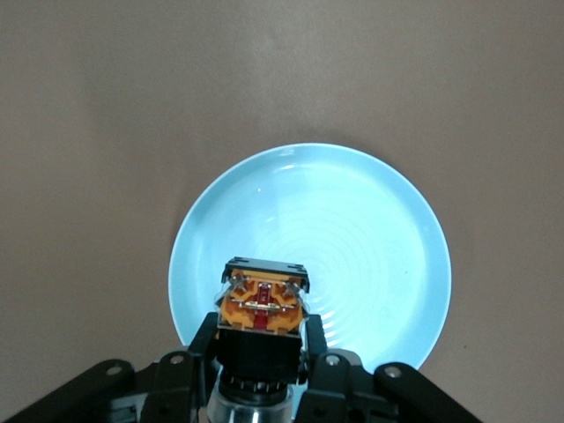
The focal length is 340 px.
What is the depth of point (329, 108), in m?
0.23
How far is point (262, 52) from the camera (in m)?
0.23
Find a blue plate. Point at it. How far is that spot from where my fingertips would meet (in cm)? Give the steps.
Where the fingertips would meet: at (263, 344), depth ≈ 16.4 cm
Blue plate: at (326, 207), depth ≈ 23.3 cm
Ahead = object depth − fingertip depth = 23.3 − 16.4 = 6.9 cm
Right of the fingertips ≈ 3.9 cm
Down from the fingertips ≈ -6.8 cm
Straight-line distance = √(ahead² + right² + down²) = √(6.9² + 3.9² + (-6.8)²) = 10.4 cm
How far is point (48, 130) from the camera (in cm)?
22.6
